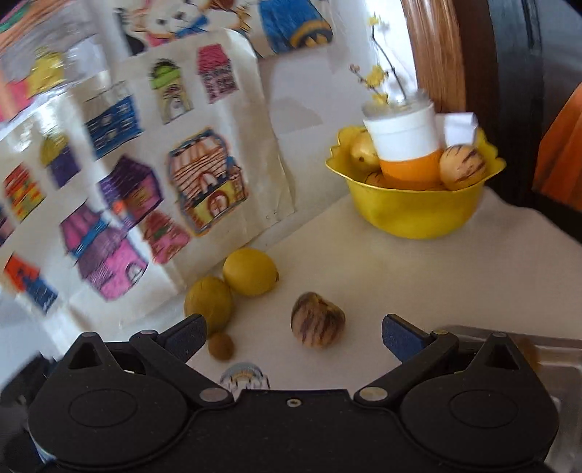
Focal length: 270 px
Can you see whether the small brown fruit @ (318,322) or the lemon @ (249,271) is farther from the camera?
=> lemon
Quick check: the small brown fruit @ (318,322) wider than 0.02 meters?
=> Yes.
How far does the small brown fruit @ (318,322) sit from the yellow bowl @ (407,214) (meters)?
=> 0.143
